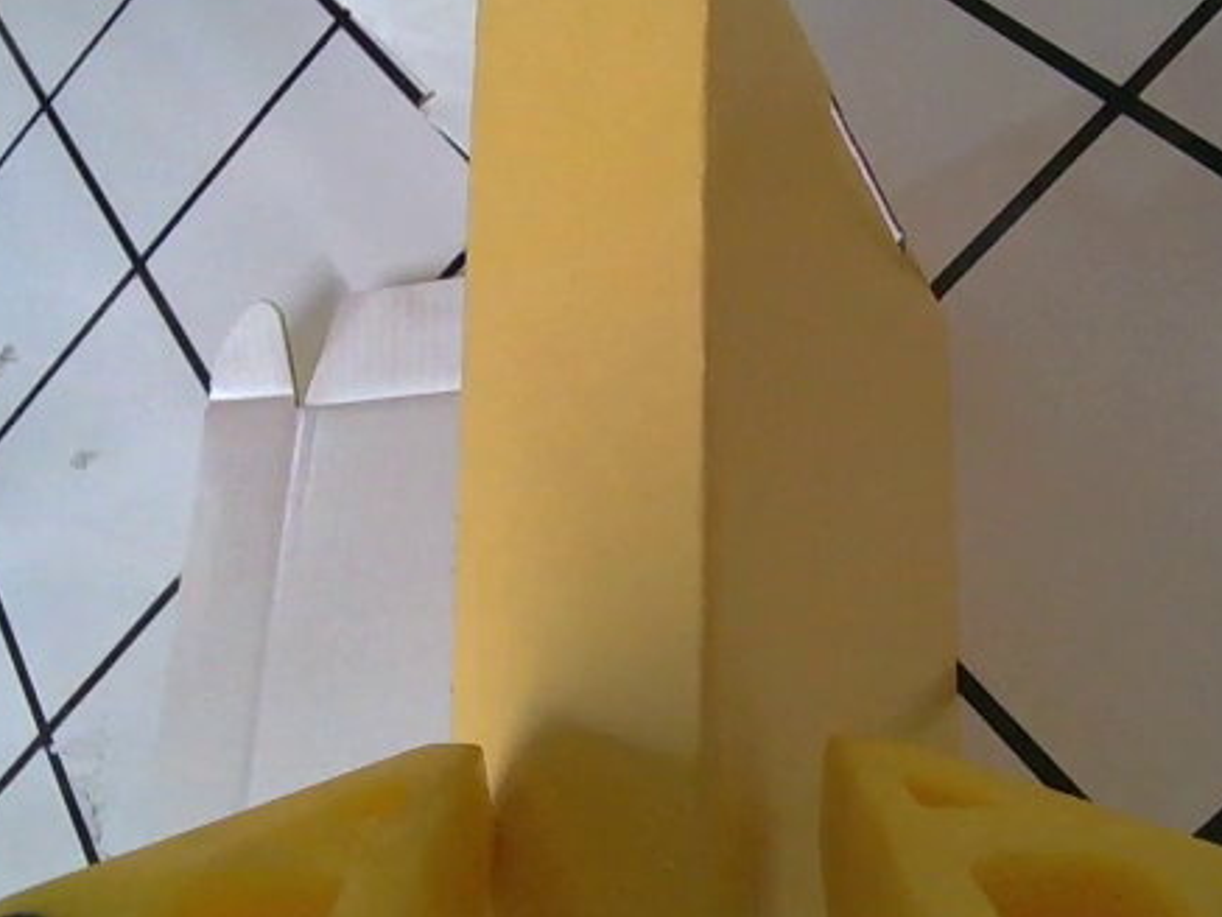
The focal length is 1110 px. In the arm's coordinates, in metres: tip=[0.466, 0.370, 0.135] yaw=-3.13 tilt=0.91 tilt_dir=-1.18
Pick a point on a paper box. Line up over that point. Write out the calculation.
Paper box: at (706, 462)
Going straight down, the gripper lands at: (652, 799)
Offset right in the image ~ 0.009 m
Offset up in the image ~ 0.025 m
Image right, in the arm's axes = (cos(yaw), sin(yaw)) = (cos(-3.13), sin(-3.13)) = (-1.000, -0.012)
Image up, in the arm's axes = (-sin(yaw), cos(yaw)) = (0.012, -1.000)
Move = offset right * image right + offset up * image up = 0.009 * (-1.000, -0.012) + 0.025 * (0.012, -1.000) = (-0.009, -0.025) m
Goal = tip + move = (0.466, 0.370) + (-0.009, -0.025) = (0.457, 0.345) m
Length of the move = sqrt((-0.009)**2 + (-0.025)**2) = 0.027 m
Lined up to begin with (within 0.02 m)? 0.027 >= 0.02, so no
